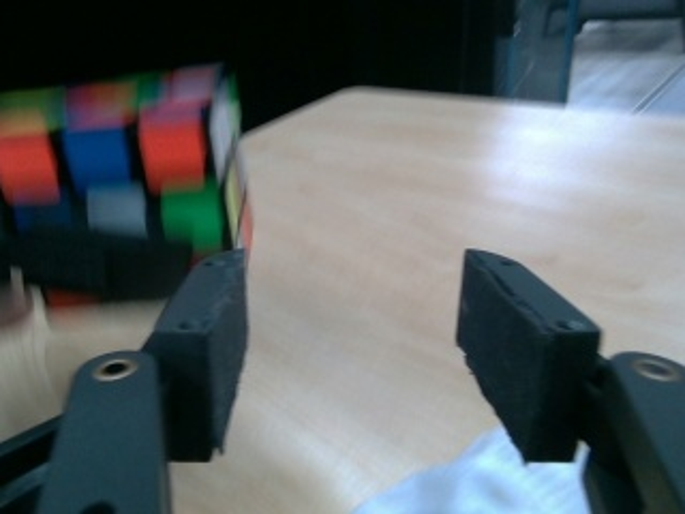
Guess how far the cube near 120,170 is from the lens. Reply in plain English.
From the lens, the cube near 120,170 is about 5.8 inches away.

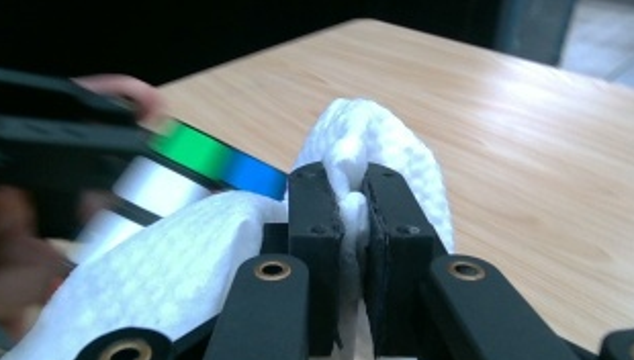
Guess how far point 590,117 is from the lens. Reply in plain English.
From the lens, point 590,117 is about 15.4 inches away.

